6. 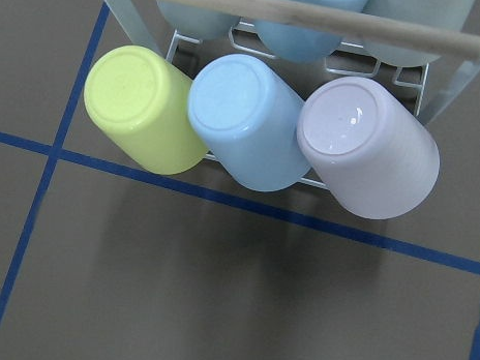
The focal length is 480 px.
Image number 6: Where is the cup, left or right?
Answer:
Right
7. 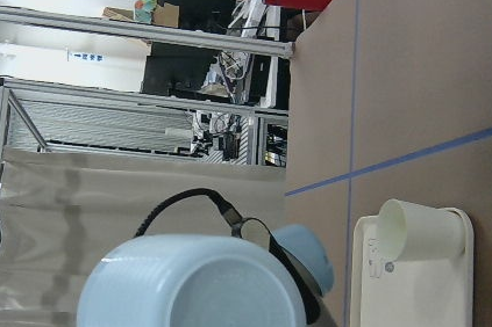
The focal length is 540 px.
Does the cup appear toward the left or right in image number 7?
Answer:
Right
